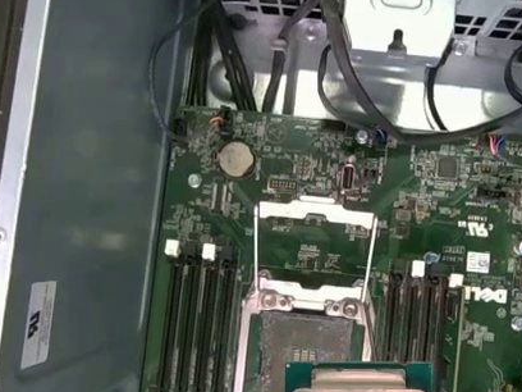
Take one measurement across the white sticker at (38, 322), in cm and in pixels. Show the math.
True size: about 3.0 cm
Opposite edges: (33, 365), (43, 281)
Apparent size = sqrt((43 - 33)^2 + (365 - 281)^2) = 85 px
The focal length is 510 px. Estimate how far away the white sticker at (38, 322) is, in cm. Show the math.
Distance from the camera = focal length * true size / apparent size = 510 * 3.0 / 85 = 18.0 cm
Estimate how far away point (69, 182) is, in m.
0.19
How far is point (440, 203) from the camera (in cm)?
29.6
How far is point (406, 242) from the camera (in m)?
0.29
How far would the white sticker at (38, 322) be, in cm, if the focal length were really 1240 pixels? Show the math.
Distance from the camera = focal length * true size / apparent size = 1240 * 3.0 / 85 = 43.8 cm
